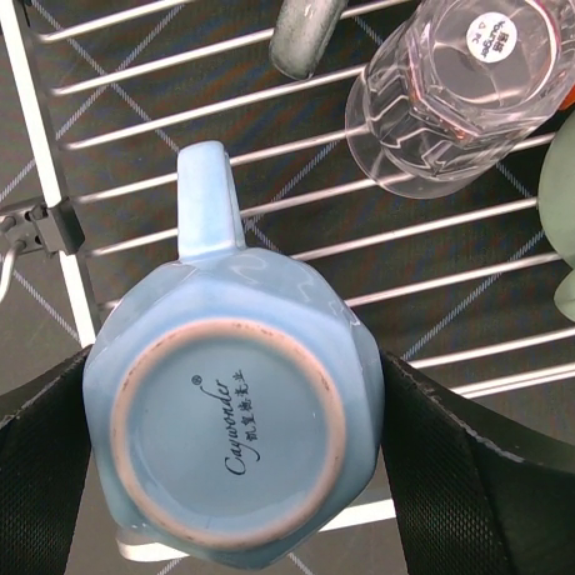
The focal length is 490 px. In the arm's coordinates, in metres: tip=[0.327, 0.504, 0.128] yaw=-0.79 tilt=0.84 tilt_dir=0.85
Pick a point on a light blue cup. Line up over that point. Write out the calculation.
Light blue cup: at (235, 380)
Where the gripper would land: (237, 358)
Gap right in the image ≈ 0.004 m
Gap up in the image ≈ 0.003 m
Image right, in the arm's axes = (cos(yaw), sin(yaw)) = (cos(-0.79), sin(-0.79)) = (0.704, -0.710)
Image up, in the arm's axes = (-sin(yaw), cos(yaw)) = (0.710, 0.704)
Move = gap right × image right + gap up × image up = 0.004 × (0.704, -0.710) + 0.003 × (0.710, 0.704) = (0.005, -0.001) m
Goal = tip + move = (0.327, 0.504) + (0.005, -0.001) = (0.332, 0.503) m
Length of the move = √(0.005² + (-0.001)²) = 0.005 m
Lined up before moving (within 0.02 m)? 0.005 < 0.02, so yes
